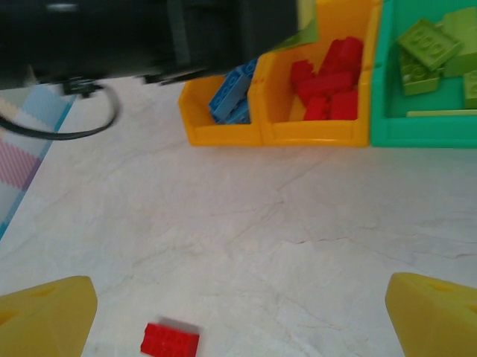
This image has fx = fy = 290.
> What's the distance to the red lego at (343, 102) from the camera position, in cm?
32.6 cm.
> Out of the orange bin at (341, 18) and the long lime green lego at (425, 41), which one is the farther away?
The orange bin.
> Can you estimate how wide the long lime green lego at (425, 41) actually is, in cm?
3.8 cm.
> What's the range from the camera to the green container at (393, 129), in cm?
27.8 cm.
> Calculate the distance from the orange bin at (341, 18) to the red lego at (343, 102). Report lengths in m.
0.117 m.
